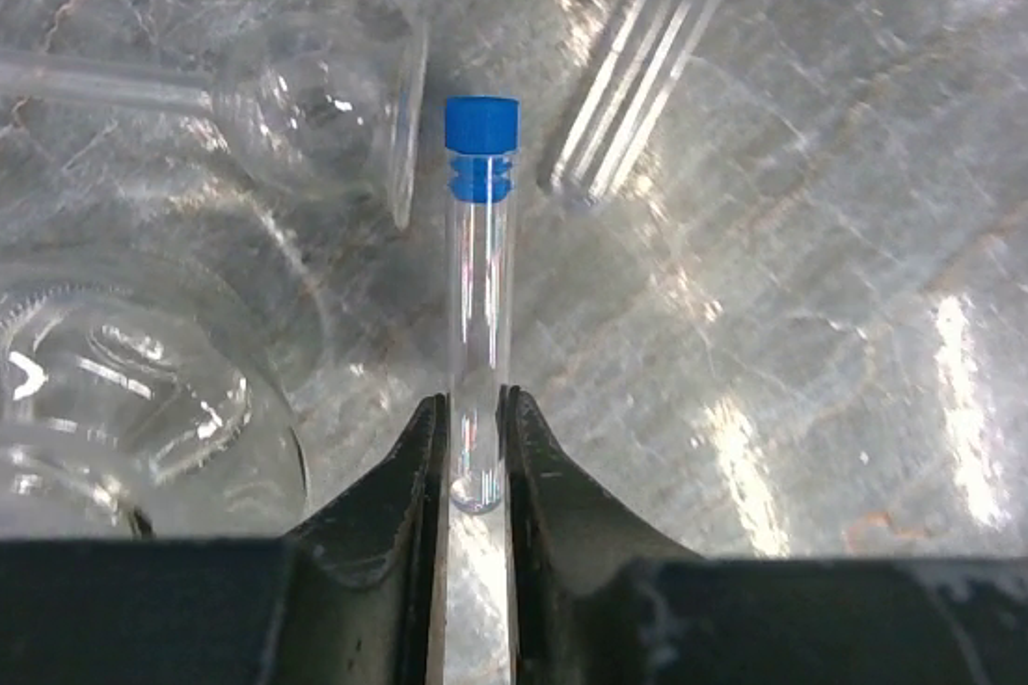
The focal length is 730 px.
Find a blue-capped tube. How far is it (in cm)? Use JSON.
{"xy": [479, 123], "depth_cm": 12.1}
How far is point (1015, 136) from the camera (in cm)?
16.0
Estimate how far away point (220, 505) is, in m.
0.170
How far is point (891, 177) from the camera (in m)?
0.160
